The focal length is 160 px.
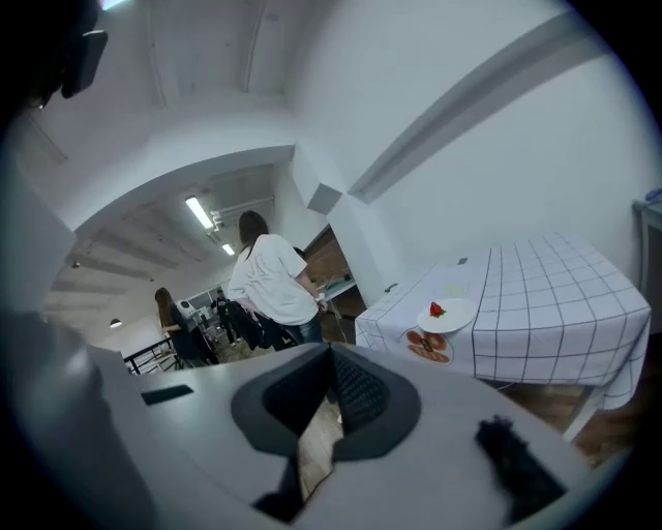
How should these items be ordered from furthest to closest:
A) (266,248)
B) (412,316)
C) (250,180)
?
(250,180), (266,248), (412,316)

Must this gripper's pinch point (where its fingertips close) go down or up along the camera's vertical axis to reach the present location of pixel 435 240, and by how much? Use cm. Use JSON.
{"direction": "up", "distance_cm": 20.1}

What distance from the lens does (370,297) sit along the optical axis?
139.5cm

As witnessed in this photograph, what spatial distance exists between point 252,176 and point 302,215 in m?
1.38

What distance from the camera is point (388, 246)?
122.6 centimetres

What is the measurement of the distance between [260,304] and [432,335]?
0.91 m

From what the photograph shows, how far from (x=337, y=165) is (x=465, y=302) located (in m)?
1.23

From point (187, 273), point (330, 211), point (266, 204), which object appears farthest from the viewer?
point (187, 273)

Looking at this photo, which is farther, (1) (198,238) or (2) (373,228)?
(1) (198,238)

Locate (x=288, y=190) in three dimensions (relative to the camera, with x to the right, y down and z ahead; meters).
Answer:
(-0.688, -1.134, 2.248)

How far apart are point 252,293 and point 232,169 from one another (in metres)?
1.11

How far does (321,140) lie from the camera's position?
1.14 metres

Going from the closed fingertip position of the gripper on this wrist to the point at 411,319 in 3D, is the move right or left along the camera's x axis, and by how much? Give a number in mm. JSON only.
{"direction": "right", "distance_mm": 232}

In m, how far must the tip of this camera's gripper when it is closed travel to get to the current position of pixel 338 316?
2.64

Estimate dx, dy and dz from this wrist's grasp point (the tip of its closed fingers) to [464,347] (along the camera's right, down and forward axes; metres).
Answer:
(0.300, 0.131, 0.153)

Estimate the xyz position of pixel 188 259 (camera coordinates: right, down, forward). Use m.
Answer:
(-4.746, -0.158, 4.097)

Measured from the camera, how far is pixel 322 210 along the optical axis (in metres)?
1.46

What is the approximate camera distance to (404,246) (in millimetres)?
1096

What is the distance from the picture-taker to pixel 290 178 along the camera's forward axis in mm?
2048

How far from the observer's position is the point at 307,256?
9.354ft

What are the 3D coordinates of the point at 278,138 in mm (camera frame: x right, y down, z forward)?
(-479, -1124, 1134)

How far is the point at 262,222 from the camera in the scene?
101.8cm

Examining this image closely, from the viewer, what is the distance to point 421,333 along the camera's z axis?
13.88 inches

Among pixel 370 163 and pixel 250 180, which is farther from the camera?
pixel 250 180

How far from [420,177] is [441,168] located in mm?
139

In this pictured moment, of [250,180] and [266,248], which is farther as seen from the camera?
[250,180]

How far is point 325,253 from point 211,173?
1654 mm
